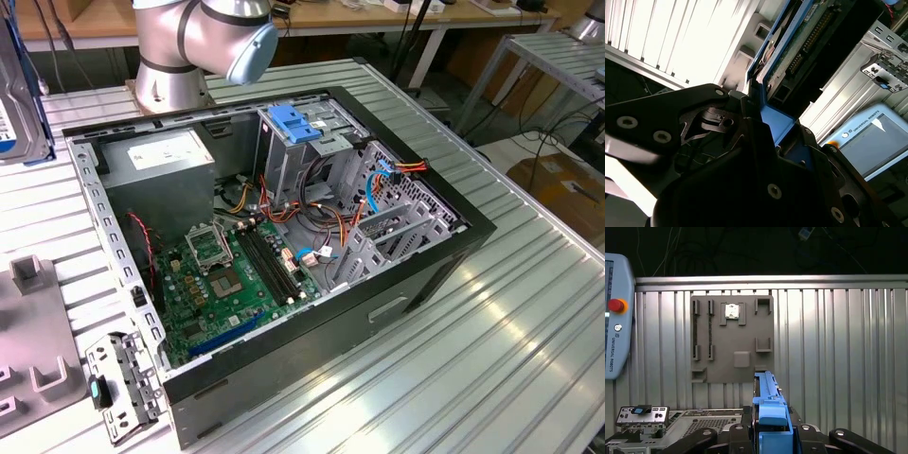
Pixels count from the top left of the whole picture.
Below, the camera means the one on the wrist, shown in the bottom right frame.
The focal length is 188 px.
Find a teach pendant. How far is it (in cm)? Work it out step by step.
Position in the image: (615, 317)
Edges: (619, 373), (620, 254)
Apparent size = sqrt((620 - 619)**2 + (373 - 254)**2) = 119 px
Physical size ~ 27.9 cm
Distance = focal length * physical size / apparent size = 188 * 27.9 / 119 = 44.1 cm
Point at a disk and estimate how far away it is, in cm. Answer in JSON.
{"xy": [768, 409], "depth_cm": 12.5}
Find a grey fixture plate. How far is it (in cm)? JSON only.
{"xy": [732, 340], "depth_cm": 46.5}
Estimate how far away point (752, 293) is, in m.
0.476
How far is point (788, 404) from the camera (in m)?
0.477
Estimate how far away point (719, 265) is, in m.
1.300
